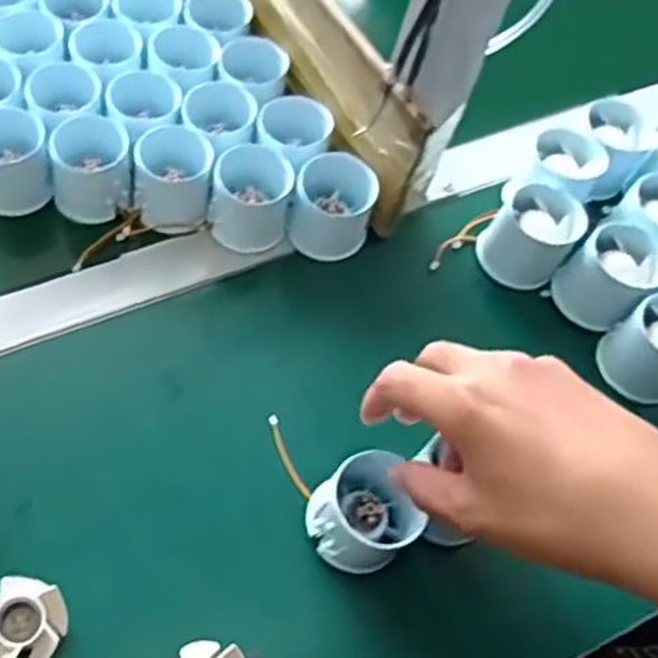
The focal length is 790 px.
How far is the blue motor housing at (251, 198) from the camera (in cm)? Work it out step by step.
Edges: (250, 142), (250, 253)
Actual size ≈ 7.5 cm
Size in the image = 253 - 142 = 111 px
Depth = focal length * actual size / size in the image = 790 * 7.5 / 111 = 53.4 cm
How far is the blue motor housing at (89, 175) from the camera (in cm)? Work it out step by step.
Edges: (89, 113), (89, 225)
Actual size ≈ 7.7 cm
Size in the image = 225 - 113 = 112 px
Depth = focal length * actual size / size in the image = 790 * 7.7 / 112 = 54.3 cm
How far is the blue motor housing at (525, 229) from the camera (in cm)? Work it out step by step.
Edges: (562, 188), (493, 280)
Actual size ≈ 7.8 cm
Size in the image = sqrt((562 - 493)^2 + (280 - 188)^2) = 115 px
Depth = focal length * actual size / size in the image = 790 * 7.8 / 115 = 53.6 cm
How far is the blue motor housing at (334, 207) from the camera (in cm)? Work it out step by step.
Edges: (333, 151), (333, 261)
Actual size ≈ 7.5 cm
Size in the image = 261 - 151 = 110 px
Depth = focal length * actual size / size in the image = 790 * 7.5 / 110 = 53.9 cm
